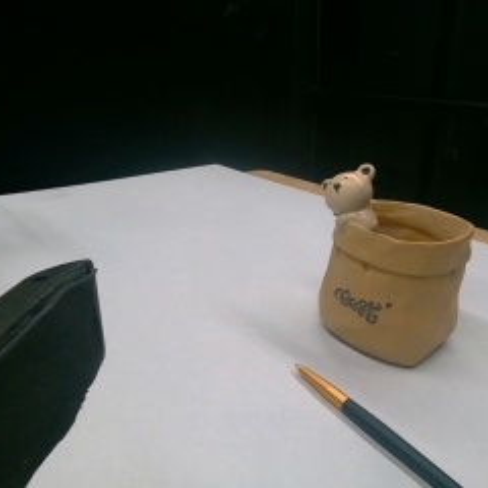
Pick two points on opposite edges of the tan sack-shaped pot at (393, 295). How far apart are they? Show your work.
Actual span ≈ 10.1 cm
Edge pixels: (367, 355), (400, 202)
Apparent span = sqrt((400 - 367)^2 + (355 - 202)^2) = 157 px
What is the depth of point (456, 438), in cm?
20.7
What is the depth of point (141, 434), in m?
0.202
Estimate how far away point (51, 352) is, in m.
0.070
